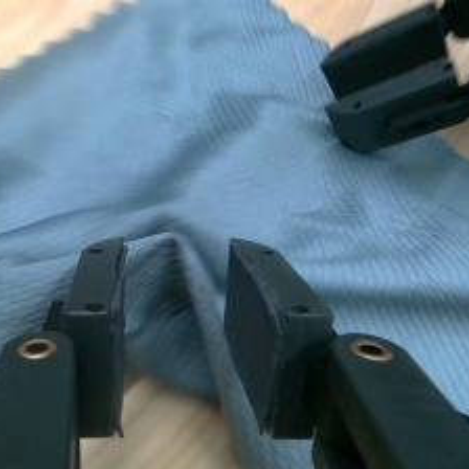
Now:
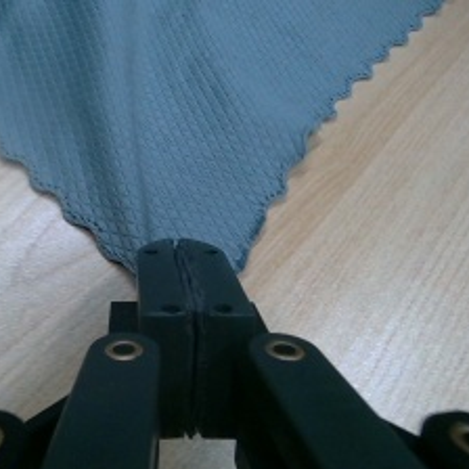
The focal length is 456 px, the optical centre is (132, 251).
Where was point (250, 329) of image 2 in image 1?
on the gripper
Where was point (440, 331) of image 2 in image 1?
out of view
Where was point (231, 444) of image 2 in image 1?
on the gripper
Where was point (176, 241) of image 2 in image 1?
moved
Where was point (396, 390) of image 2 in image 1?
out of view
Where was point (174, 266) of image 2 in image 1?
on the gripper
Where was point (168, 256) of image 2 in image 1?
on the gripper
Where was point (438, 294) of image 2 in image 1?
out of view
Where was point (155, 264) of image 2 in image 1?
on the gripper
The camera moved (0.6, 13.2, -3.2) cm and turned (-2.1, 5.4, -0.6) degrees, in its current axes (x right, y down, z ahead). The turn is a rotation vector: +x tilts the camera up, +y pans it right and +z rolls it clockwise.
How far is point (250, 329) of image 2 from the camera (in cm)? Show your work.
Match in image 1: it moves with the camera, so can't triangulate
Depth by eye: about 7.7 cm
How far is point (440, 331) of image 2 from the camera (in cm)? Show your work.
Match in image 1: out of view, so can't triangulate
Depth by eye: about 11.9 cm
